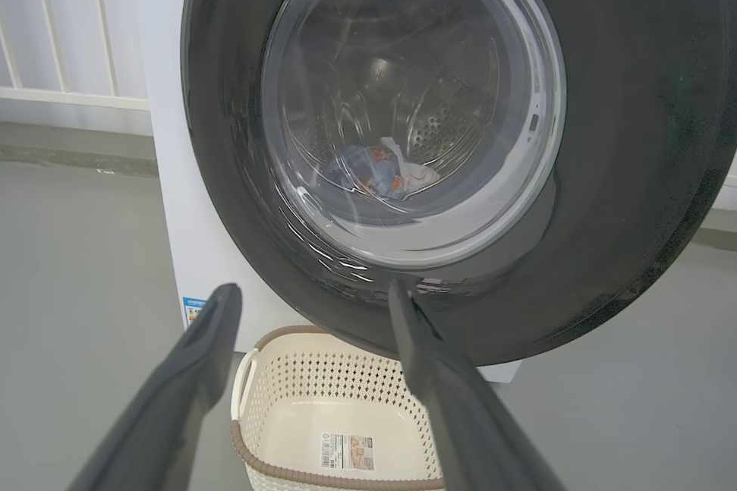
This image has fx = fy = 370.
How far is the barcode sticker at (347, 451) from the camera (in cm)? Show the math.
Real span ≈ 7.5 cm
Edges: (320, 450), (372, 453)
Span in pixels = √((372 - 320)² + (453 - 450)²) = 52 px
Depth = focal length × real span / span in pixels = 370 × 7.5 / 52 = 53.4 cm
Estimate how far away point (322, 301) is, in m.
0.451
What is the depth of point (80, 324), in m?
0.689
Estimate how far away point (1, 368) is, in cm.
59.0
